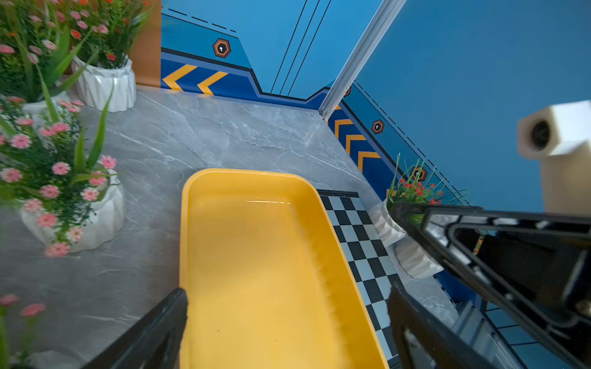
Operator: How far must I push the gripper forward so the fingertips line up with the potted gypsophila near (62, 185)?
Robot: 94mm
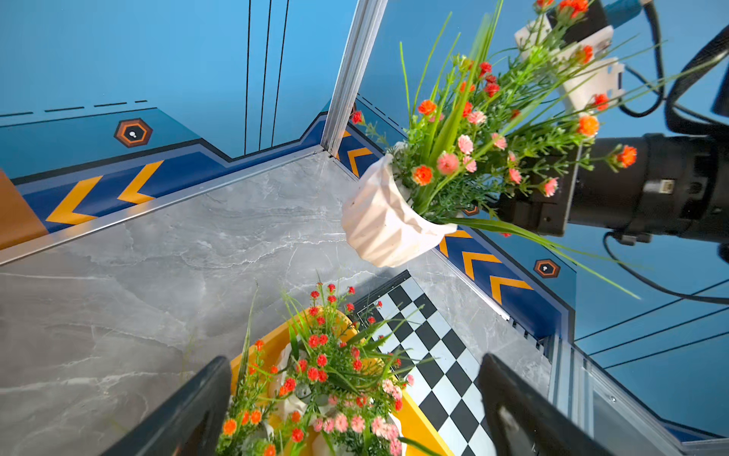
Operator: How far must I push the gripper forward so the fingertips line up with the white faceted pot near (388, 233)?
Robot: 121mm
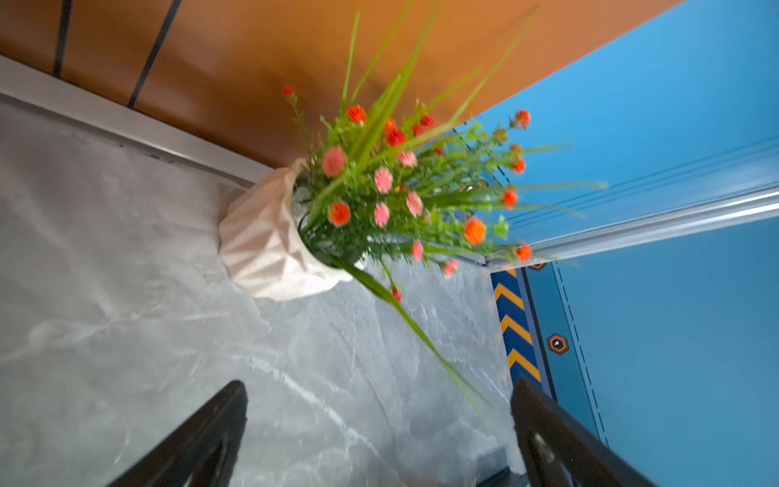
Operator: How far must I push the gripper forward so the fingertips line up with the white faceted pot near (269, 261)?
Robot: 89mm
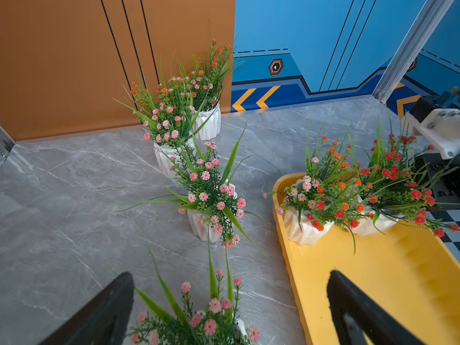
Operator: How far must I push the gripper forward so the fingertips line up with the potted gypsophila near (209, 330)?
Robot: 31mm
